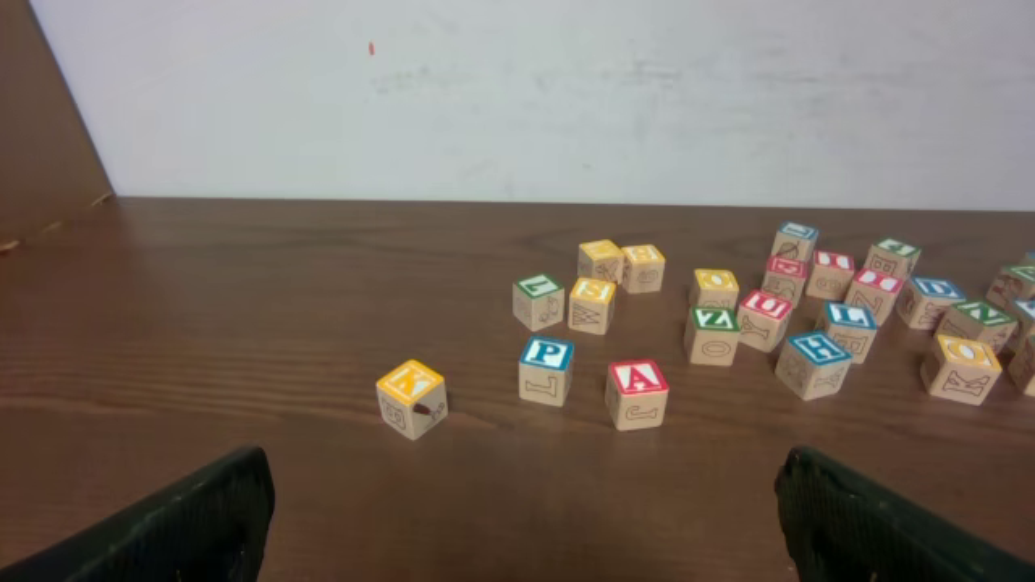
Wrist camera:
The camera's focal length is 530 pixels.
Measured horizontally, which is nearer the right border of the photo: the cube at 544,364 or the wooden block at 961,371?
The wooden block

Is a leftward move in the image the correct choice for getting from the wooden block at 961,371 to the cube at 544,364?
Yes

